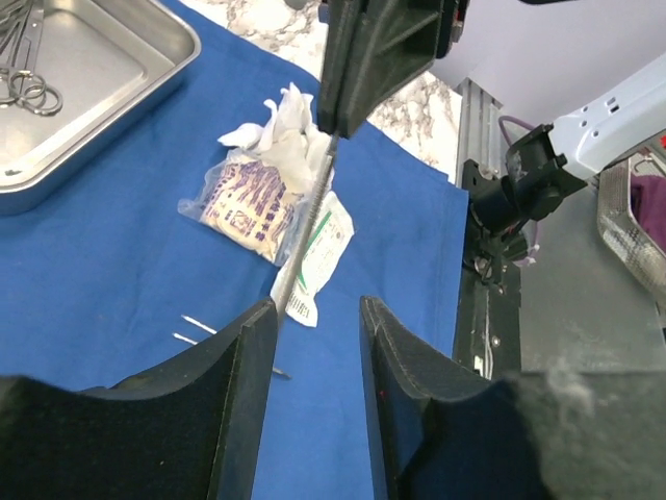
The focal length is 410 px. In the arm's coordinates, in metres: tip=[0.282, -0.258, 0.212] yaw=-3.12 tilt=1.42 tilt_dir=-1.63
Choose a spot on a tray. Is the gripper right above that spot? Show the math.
Tray: at (114, 56)
Spot straight below the gripper: (199, 398)
Gap right in the picture ~ -0.127 m
Gap up in the picture ~ 0.290 m
Picture right, in the arm's axes = (cos(yaw), sin(yaw)) = (cos(-3.12), sin(-3.12)) = (-1.000, -0.022)
Picture up, in the arm's axes = (-sin(yaw), cos(yaw)) = (0.022, -1.000)
Move = gap right * picture right + gap up * picture up = -0.127 * (-1.000, -0.022) + 0.290 * (0.022, -1.000) = (0.133, -0.287) m
New position = tip + move = (0.282, -0.258) + (0.133, -0.287) = (0.415, -0.545) m
Length of the move = sqrt(0.133**2 + (-0.287)**2) = 0.316 m
Lined up (within 0.02 m)? 0.316 >= 0.02, so no
